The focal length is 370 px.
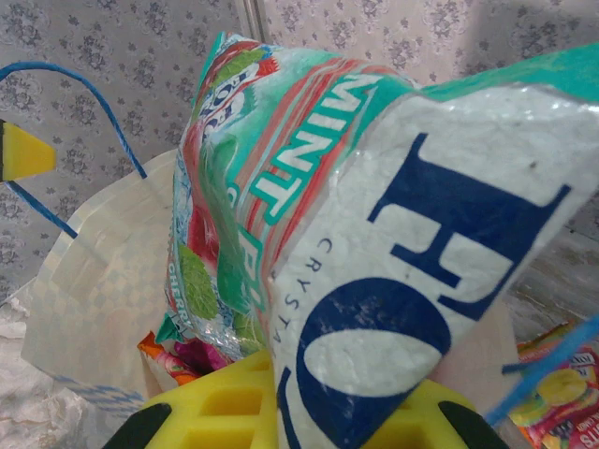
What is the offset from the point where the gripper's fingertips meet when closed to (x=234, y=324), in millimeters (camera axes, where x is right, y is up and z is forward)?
(-20, 7, 11)

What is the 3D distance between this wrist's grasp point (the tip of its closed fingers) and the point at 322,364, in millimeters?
45

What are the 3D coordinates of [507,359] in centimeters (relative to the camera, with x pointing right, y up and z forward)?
(12.0, -7.8, 21.0)

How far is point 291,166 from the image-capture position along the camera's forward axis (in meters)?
0.064

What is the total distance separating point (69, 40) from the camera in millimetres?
508

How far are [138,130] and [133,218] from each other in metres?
0.398

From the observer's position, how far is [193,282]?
0.116m

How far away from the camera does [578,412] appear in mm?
367

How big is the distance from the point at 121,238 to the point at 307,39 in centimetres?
51.6

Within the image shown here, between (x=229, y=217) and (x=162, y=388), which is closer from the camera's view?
(x=229, y=217)

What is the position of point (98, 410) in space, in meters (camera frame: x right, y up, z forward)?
(-0.254, -0.233, 0.455)

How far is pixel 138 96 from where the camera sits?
62.2 cm

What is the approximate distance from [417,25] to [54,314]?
536 millimetres

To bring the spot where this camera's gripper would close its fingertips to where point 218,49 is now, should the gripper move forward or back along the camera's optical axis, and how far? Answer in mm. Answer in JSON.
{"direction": "forward", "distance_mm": 30}

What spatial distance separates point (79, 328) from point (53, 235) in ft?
1.466

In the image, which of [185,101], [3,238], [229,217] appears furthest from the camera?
[185,101]

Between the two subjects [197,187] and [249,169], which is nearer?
[249,169]

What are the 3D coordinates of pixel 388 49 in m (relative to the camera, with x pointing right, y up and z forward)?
(0.135, 0.270, 0.557)

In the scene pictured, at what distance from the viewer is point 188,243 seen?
0.382 ft

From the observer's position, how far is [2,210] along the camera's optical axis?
0.551 meters

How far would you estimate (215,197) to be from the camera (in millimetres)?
89

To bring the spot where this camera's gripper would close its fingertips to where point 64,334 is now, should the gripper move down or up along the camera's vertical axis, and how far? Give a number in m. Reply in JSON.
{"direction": "down", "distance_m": 0.041}

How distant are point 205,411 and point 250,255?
0.102 feet

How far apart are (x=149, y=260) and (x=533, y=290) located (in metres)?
0.475

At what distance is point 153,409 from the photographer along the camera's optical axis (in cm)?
6.2

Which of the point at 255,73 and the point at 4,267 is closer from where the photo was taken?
the point at 255,73

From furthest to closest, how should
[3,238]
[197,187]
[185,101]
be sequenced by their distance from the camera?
[185,101] > [3,238] > [197,187]
